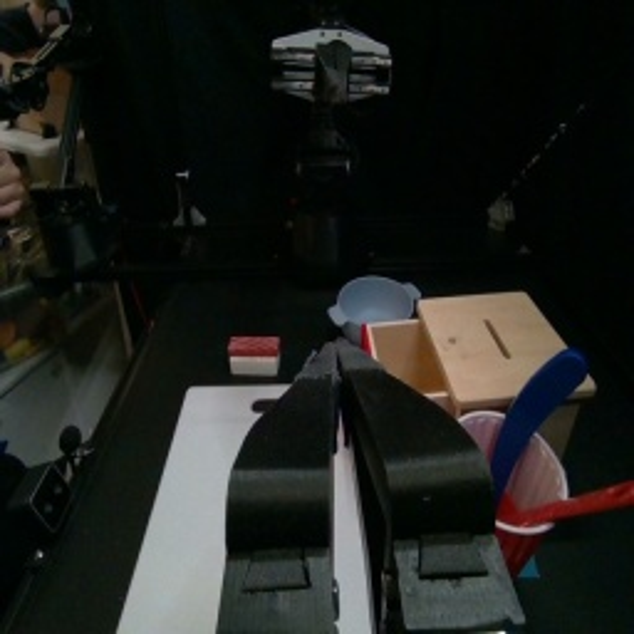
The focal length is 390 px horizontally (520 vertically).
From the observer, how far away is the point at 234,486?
0.072 meters

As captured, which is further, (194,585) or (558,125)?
(558,125)

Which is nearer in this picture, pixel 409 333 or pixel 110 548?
pixel 110 548

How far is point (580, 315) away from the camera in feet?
2.171

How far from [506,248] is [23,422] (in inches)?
40.94

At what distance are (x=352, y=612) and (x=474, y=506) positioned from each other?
13.14 inches

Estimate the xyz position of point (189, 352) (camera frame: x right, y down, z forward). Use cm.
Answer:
(-20.7, 4.2, 61.4)

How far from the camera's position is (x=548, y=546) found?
15.52 inches

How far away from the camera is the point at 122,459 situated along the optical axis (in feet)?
1.552

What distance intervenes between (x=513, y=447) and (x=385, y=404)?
0.994ft

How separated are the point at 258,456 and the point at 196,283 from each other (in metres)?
0.725

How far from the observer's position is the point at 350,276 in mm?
731

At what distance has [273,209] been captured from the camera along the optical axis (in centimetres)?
89.8

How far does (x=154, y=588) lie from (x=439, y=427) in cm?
38.5

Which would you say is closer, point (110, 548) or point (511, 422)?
point (511, 422)

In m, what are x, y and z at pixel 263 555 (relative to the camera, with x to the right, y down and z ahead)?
(-0.010, 0.032, 0.070)

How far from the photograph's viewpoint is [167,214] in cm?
88.3

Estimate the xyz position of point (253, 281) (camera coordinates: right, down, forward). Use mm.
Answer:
(-129, -54, 763)

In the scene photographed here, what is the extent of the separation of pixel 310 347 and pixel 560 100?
57.5 cm

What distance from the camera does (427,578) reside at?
0.220 feet

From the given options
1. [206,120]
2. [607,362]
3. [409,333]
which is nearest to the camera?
[409,333]

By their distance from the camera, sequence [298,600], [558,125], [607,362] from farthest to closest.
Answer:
1. [558,125]
2. [607,362]
3. [298,600]

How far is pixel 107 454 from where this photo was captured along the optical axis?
47.8 centimetres
